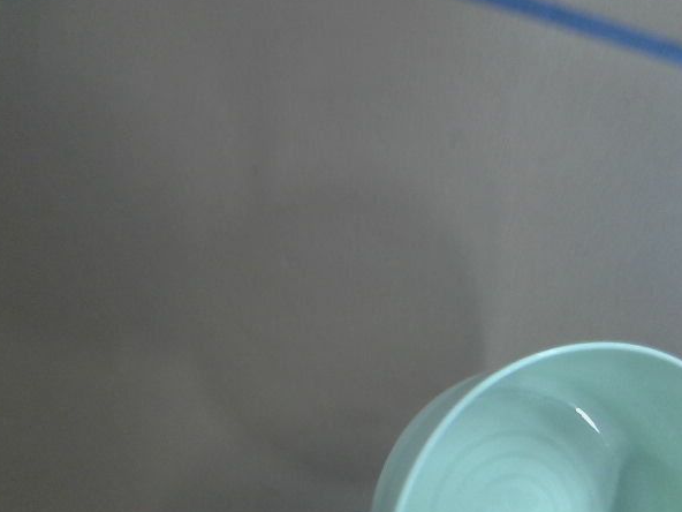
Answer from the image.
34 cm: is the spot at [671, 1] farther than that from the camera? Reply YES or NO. NO
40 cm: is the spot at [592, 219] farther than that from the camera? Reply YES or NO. NO
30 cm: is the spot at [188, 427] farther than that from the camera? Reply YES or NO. NO
